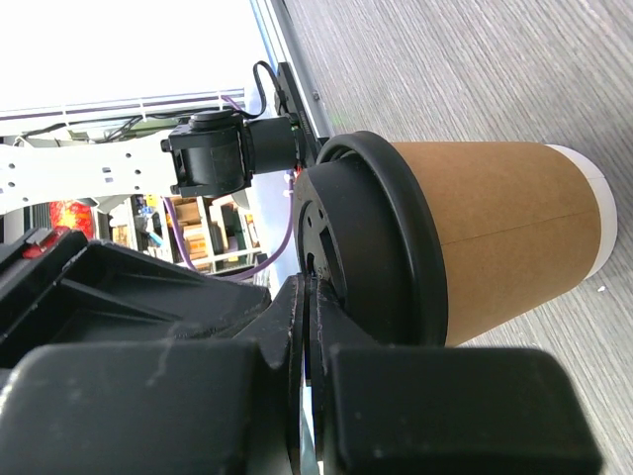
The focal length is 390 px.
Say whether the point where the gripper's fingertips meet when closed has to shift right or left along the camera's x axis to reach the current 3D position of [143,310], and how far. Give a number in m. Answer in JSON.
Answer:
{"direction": "left", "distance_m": 0.065}

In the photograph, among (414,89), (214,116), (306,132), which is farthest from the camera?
(306,132)

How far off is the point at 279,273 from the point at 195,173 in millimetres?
420

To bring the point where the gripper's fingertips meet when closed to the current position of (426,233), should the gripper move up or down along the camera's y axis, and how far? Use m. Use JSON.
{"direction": "up", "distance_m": 0.019}

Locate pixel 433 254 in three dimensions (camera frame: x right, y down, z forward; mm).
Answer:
(29, 4, 98)

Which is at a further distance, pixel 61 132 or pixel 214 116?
pixel 61 132

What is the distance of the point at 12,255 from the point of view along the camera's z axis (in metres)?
0.14

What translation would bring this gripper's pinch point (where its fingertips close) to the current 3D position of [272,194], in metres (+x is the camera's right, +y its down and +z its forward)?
(-0.079, -0.095, 0.549)

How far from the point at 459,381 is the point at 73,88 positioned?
32.03 inches

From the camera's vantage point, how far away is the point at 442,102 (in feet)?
0.71

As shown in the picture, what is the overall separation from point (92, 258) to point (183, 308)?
0.05 meters

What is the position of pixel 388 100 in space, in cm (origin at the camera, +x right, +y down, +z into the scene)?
(4.9, -9.6, 27.1)

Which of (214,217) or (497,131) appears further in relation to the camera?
(214,217)

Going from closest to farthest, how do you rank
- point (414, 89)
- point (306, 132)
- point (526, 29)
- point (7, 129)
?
point (526, 29) < point (414, 89) < point (306, 132) < point (7, 129)

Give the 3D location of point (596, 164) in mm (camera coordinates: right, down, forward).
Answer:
(103, -27, 141)

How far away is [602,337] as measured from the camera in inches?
5.99

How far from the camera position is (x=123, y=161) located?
390mm

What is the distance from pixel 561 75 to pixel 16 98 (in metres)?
0.80

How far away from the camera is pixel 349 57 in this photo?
31.6 cm

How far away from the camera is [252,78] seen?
66.8 cm

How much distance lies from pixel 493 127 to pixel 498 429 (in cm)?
18.3

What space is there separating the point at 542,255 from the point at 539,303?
0.02 metres

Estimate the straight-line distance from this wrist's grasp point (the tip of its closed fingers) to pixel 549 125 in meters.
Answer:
0.12

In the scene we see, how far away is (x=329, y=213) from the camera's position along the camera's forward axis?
107 mm

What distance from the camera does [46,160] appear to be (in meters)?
0.38

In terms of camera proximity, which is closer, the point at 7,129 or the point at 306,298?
the point at 306,298

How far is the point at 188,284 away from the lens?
166 millimetres
